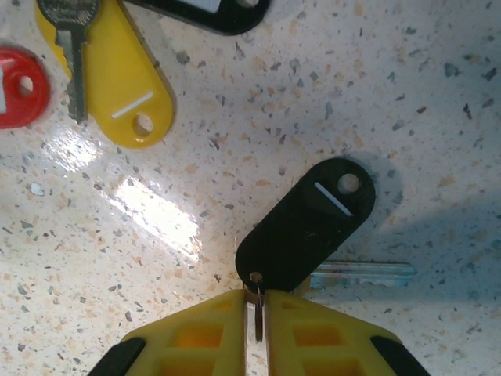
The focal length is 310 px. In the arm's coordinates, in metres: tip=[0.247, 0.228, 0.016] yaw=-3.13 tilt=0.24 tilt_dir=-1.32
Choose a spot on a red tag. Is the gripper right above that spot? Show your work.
Red tag: pixel (21, 103)
Where the gripper would land: (256, 300)
Gap right in the picture ≈ -0.066 m
Gap up in the picture ≈ 0.061 m
Picture right, in the arm's axes = (cos(yaw), sin(yaw)) = (cos(-3.13), sin(-3.13)) = (-1.000, -0.012)
Picture up, in the arm's axes = (-sin(yaw), cos(yaw)) = (0.012, -1.000)
Move = gap right · picture right + gap up · picture up = -0.066 · (-1.000, -0.012) + 0.061 · (0.012, -1.000) = (0.067, -0.060) m
Target = tip + move = (0.247, 0.228) + (0.067, -0.060) = (0.314, 0.168) m
Distance to move = √(0.067² + (-0.060)²) = 0.090 m
Lined up (within 0.02 m)? 0.090 ≥ 0.02, so no
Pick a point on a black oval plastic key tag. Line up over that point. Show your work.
Black oval plastic key tag: pixel (329, 203)
Where the gripper would land: (256, 300)
Gap right in the picture ≈ 0.021 m
Gap up in the picture ≈ 0.032 m
Picture right, in the arm's axes = (cos(yaw), sin(yaw)) = (cos(-3.13), sin(-3.13)) = (-1.000, -0.012)
Picture up, in the arm's axes = (-sin(yaw), cos(yaw)) = (0.012, -1.000)
Move = gap right · picture right + gap up · picture up = 0.021 · (-1.000, -0.012) + 0.032 · (0.012, -1.000) = (-0.021, -0.032) m
Target = tip + move = (0.247, 0.228) + (-0.021, -0.032) = (0.226, 0.196) m
Distance to move = √((-0.021)² + (-0.032)²) = 0.038 m
Lined up before moving (within 0.02 m)? 0.038 ≥ 0.02, so no
